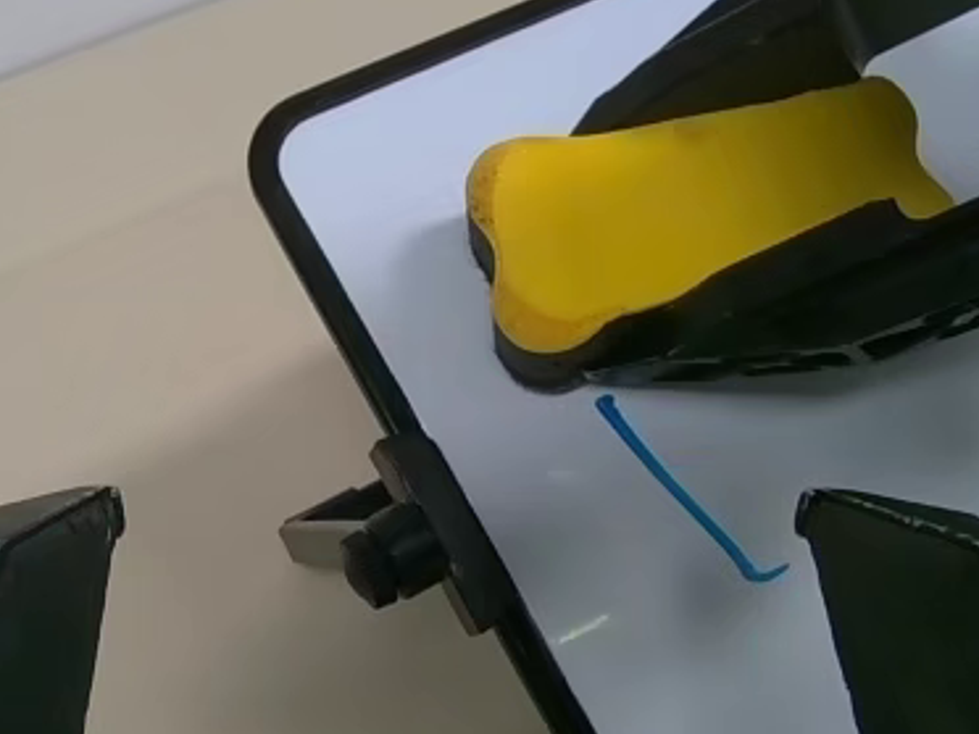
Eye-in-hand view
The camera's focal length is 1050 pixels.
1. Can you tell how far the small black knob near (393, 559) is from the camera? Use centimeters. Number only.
16.1
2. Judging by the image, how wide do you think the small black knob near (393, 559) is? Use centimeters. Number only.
1.6
